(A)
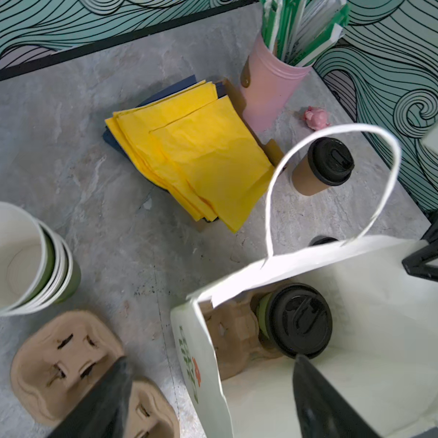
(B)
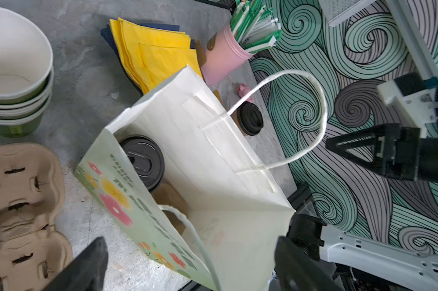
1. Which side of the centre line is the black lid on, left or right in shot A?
right
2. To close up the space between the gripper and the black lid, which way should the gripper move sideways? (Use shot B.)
left
